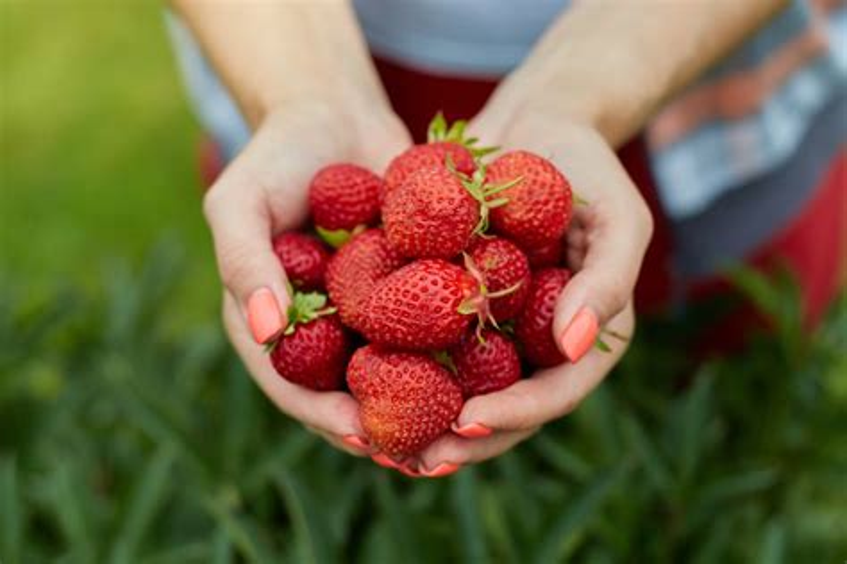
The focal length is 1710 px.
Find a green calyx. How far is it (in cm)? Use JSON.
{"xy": [481, 298], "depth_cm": 57.1}
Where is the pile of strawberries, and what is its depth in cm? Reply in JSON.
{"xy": [424, 284], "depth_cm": 56.7}
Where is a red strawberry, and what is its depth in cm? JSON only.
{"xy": [422, 306], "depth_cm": 56.3}
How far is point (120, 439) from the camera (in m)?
0.77
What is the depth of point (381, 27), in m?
0.74
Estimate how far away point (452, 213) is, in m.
0.58
